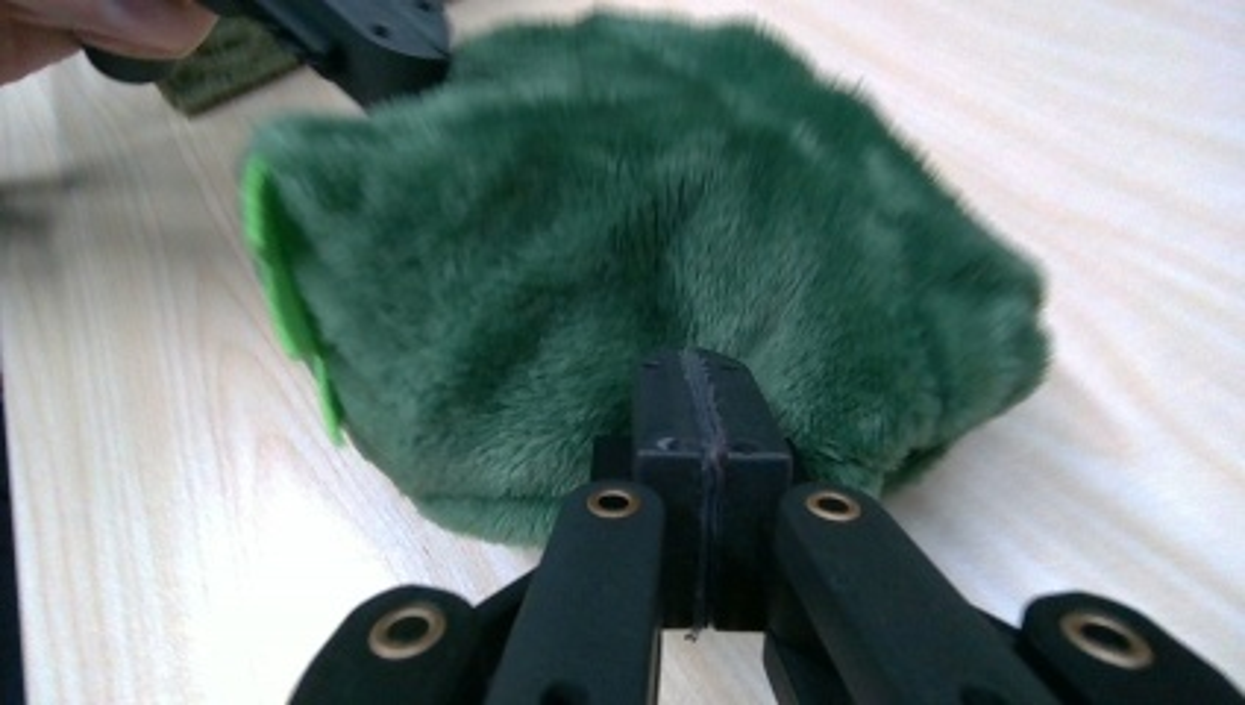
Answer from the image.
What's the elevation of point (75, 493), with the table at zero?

Its height is 0.0in.

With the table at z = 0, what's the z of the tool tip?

I'd estimate 2.1in.

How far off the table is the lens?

The camera is at 5.9in.

